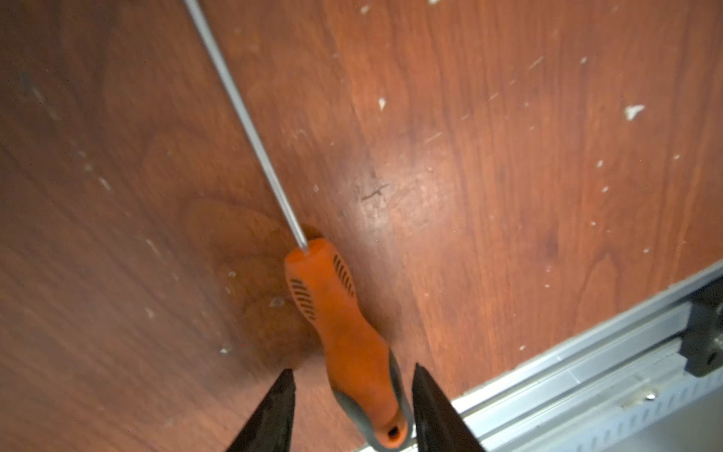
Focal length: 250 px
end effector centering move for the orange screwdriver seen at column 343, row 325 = 0.3 cm left / 2.2 cm up
